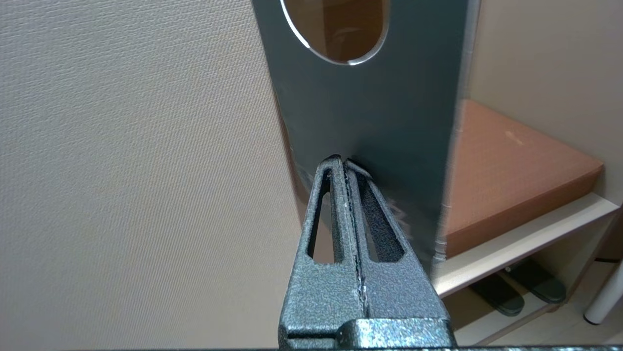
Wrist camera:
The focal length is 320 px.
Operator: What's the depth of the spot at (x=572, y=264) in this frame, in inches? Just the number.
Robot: 34
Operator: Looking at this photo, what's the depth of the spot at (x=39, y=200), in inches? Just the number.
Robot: 6
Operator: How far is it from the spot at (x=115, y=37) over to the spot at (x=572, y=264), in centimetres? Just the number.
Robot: 111
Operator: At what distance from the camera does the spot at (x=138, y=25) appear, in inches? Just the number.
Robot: 6
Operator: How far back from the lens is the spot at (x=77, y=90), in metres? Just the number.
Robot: 0.14
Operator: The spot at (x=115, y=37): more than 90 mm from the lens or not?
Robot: yep
